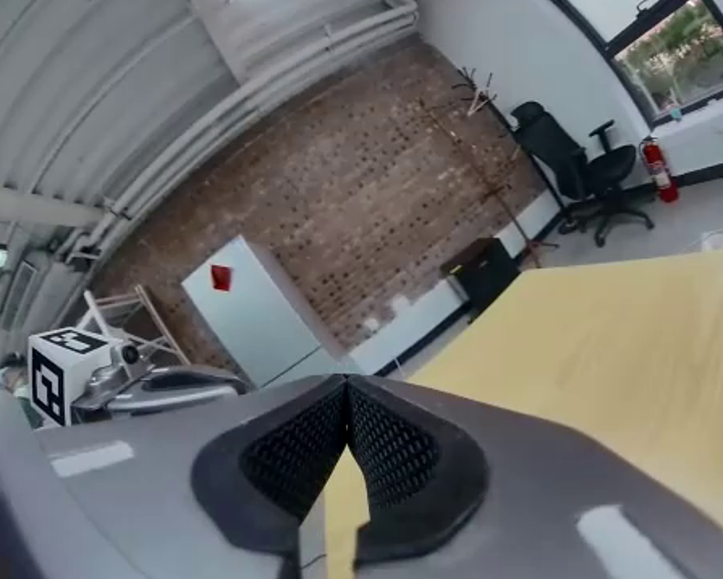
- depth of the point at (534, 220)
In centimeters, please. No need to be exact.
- The point at (534, 220) sits about 206 centimeters away.
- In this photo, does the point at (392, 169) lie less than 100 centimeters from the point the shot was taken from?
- No
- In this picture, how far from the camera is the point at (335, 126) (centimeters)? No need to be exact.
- Maybe 185 centimeters.
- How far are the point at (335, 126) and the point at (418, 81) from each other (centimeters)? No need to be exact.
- Close to 98 centimeters.
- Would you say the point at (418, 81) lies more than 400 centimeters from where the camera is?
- No
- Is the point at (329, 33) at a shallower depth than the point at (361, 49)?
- Yes
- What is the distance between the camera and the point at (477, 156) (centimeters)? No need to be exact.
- I'd say 197 centimeters.
